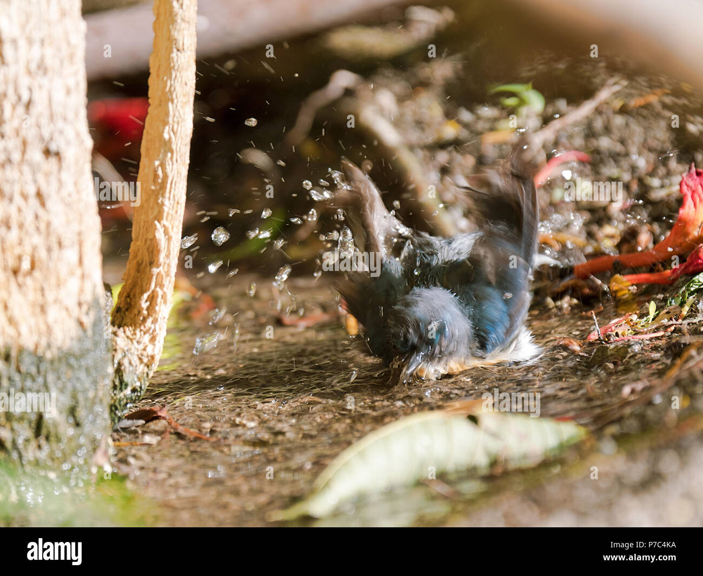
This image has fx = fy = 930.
Could you estimate how far the blue bird is from the camera in centimetres? Roughly is fine. Answer in a sentence. The distance from the camera to the blue bird comes out to 36 cm.
